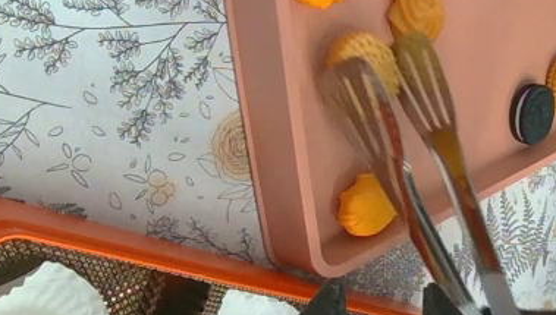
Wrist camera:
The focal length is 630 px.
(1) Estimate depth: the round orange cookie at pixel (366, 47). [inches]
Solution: 13.7
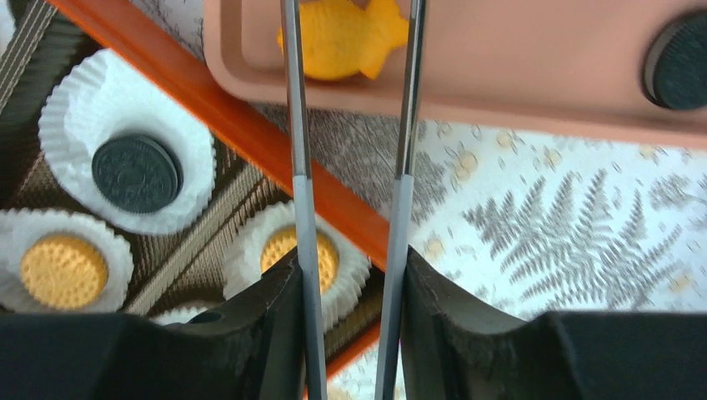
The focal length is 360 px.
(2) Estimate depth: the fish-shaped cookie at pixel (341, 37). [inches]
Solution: 6.2
